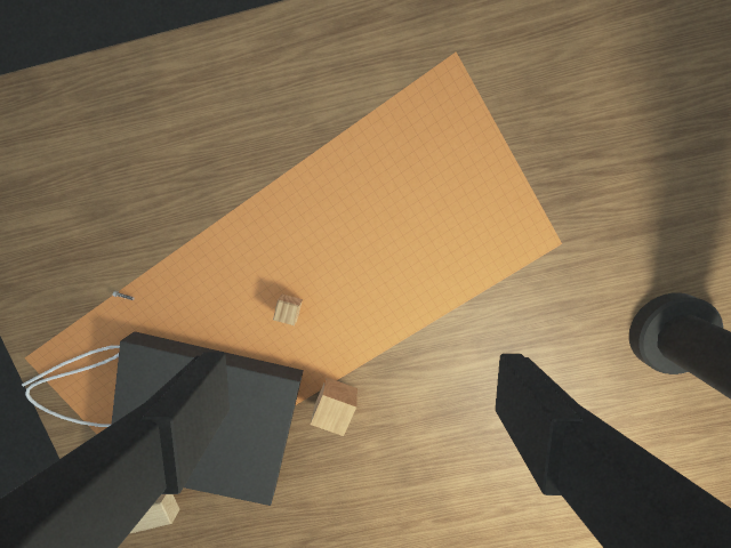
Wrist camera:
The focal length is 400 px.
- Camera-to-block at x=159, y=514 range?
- 486 mm.
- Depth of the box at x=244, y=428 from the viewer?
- 451 mm.
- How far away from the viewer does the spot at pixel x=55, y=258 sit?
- 433 mm.
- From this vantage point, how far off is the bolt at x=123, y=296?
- 437 mm.
